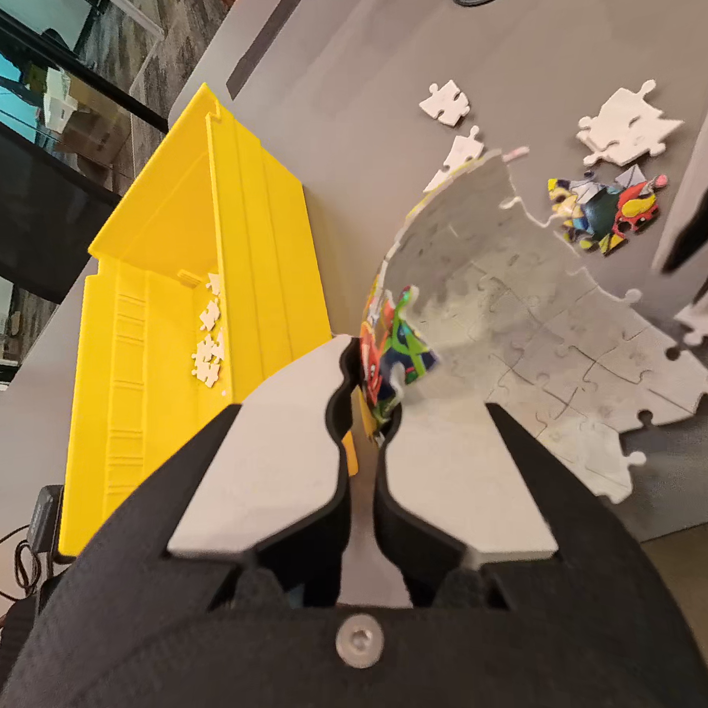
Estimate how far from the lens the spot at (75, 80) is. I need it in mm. 3197mm
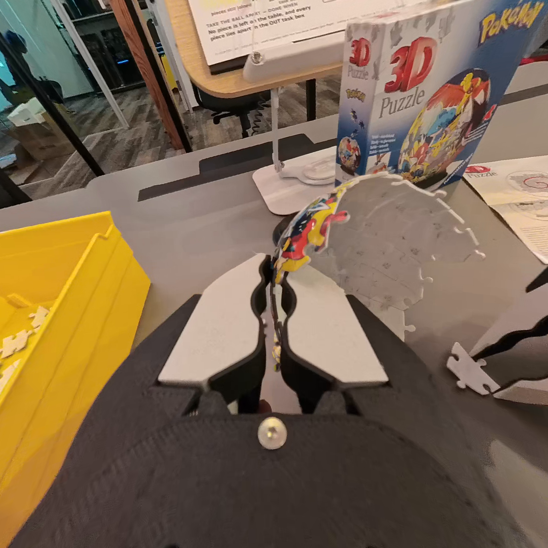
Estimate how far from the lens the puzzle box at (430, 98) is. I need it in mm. 231mm
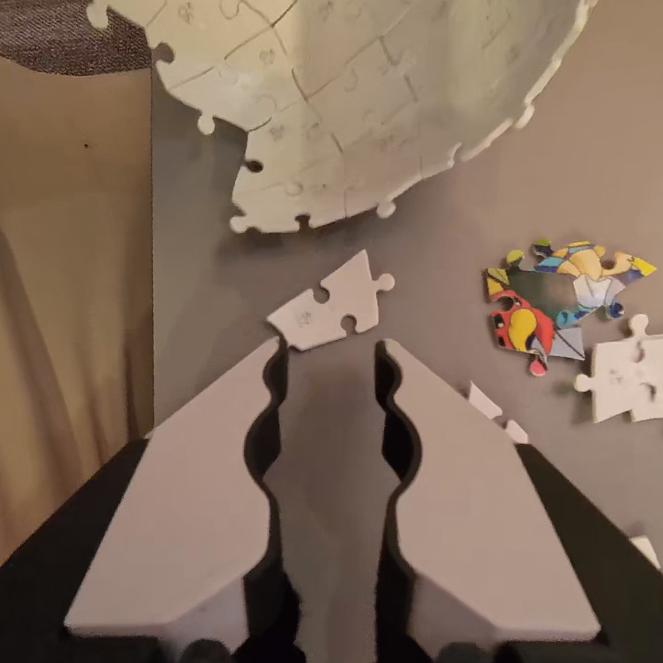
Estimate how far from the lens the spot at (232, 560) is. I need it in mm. 67mm
